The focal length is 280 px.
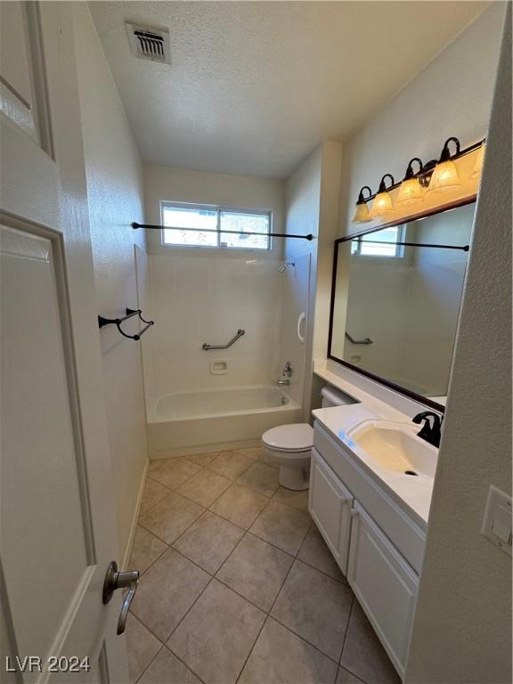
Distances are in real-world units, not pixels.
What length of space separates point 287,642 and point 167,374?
2467mm

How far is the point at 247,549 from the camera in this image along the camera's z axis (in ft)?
5.60

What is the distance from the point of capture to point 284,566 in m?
1.60

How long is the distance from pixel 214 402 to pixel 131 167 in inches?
95.6

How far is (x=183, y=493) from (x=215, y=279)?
7.02 ft

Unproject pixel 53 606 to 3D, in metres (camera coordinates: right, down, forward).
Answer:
(-0.31, 0.40, 0.41)

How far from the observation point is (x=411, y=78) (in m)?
1.56

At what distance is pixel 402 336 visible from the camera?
1.75m

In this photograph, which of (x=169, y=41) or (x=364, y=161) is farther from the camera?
(x=364, y=161)

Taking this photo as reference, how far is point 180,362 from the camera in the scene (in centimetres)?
320

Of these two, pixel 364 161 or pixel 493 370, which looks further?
pixel 364 161

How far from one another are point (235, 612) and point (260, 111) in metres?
2.98

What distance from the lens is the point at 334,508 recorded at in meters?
1.49

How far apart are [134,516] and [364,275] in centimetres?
237

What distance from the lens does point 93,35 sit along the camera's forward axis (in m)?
1.32

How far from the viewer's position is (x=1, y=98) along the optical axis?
34cm

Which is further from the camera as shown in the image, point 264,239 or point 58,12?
point 264,239

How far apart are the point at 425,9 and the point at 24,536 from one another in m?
2.15

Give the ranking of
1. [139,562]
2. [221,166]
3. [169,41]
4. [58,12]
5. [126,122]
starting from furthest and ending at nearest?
1. [221,166]
2. [126,122]
3. [139,562]
4. [169,41]
5. [58,12]

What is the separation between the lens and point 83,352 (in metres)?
0.57

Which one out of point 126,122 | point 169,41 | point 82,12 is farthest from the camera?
point 126,122

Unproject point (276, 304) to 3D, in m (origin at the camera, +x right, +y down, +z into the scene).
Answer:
(0.24, -0.46, 3.34)

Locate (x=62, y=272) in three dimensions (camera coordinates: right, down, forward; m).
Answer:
(-0.34, -0.12, 0.49)
